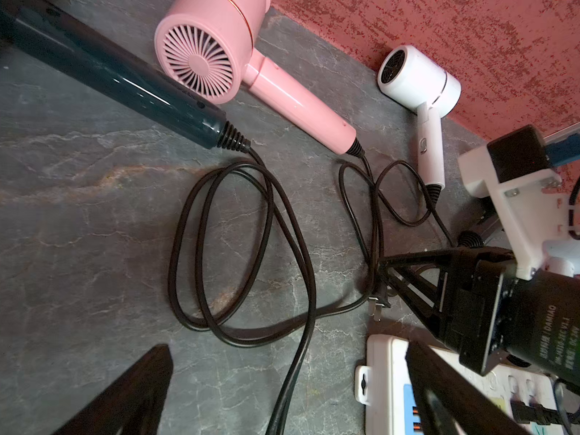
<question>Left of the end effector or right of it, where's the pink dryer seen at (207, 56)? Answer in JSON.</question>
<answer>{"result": "left"}</answer>
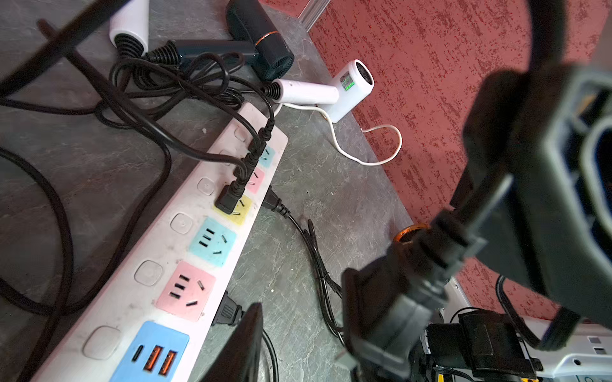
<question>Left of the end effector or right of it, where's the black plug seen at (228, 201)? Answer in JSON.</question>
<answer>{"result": "left"}</answer>
